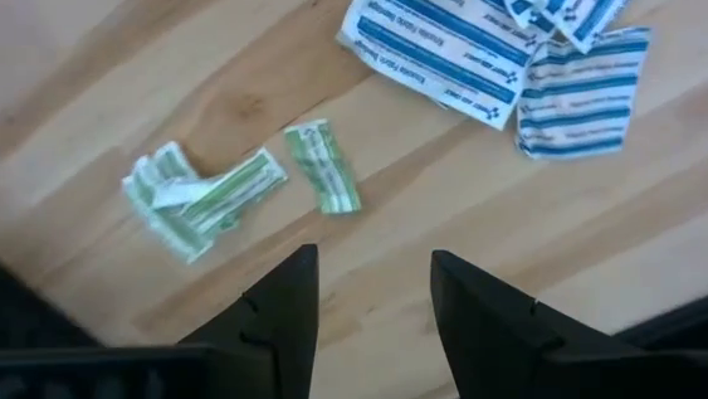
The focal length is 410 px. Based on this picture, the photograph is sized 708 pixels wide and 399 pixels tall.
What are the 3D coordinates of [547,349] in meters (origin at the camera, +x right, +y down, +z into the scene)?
(0.028, 0.022, 0.061)

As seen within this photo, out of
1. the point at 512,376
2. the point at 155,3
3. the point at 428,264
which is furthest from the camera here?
the point at 428,264

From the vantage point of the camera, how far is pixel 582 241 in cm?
23.8

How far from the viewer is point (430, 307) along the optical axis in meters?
0.26

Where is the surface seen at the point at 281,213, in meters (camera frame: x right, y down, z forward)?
(-0.040, 0.007, 0.223)

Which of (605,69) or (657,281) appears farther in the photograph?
(657,281)

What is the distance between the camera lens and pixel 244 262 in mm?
239

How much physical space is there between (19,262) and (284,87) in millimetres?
194

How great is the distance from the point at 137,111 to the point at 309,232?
10.8 cm

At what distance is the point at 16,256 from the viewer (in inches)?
9.16

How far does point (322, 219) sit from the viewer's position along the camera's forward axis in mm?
226

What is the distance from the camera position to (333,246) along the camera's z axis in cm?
23.5

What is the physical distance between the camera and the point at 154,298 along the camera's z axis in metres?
0.25

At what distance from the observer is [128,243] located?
0.756 ft

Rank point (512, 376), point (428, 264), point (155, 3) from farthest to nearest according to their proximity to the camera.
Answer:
point (428, 264) > point (155, 3) > point (512, 376)

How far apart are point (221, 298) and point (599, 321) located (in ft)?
0.80

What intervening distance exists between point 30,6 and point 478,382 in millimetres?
225

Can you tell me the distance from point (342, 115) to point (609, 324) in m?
0.22

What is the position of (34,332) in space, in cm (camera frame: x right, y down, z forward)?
(-19.4, 8.1, 24.0)

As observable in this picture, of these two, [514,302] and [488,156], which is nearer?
[514,302]

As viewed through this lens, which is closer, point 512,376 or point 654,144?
point 512,376

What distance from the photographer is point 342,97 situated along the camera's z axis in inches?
7.69
